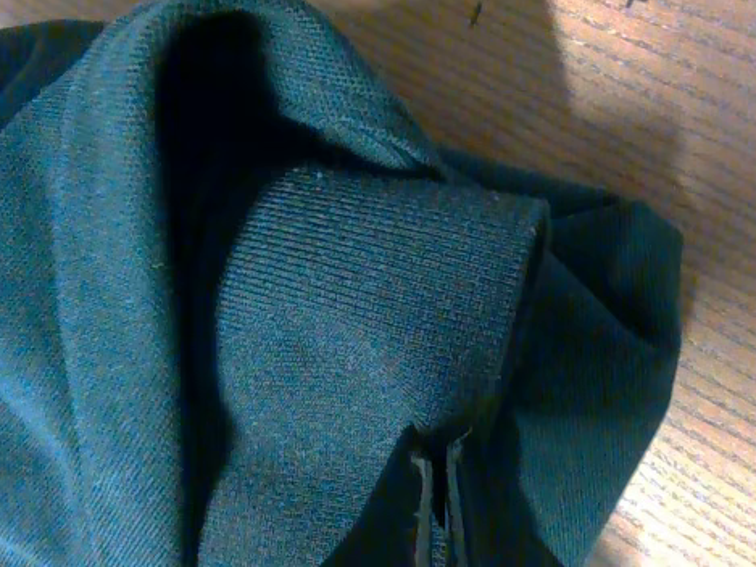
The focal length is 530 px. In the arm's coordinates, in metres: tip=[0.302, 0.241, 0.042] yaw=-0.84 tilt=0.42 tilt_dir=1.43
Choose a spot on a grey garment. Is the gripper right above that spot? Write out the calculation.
Grey garment: pixel (257, 293)
Where the gripper would land: (486, 380)
Gap right in the image ≈ -0.035 m
Gap up in the image ≈ 0.030 m
Image right, in the arm's axes = (cos(yaw), sin(yaw)) = (cos(-0.84), sin(-0.84)) = (0.667, -0.745)
Image up, in the arm's axes = (-sin(yaw), cos(yaw)) = (0.745, 0.667)
Move = gap right × image right + gap up × image up = -0.035 × (0.667, -0.745) + 0.030 × (0.745, 0.667) = (-0.001, 0.046) m
Goal = tip + move = (0.302, 0.241) + (-0.001, 0.046) = (0.301, 0.287) m
Distance to move = √((-0.001)² + 0.046²) = 0.046 m
Lined up (within 0.02 m)? 0.046 ≥ 0.02, so no
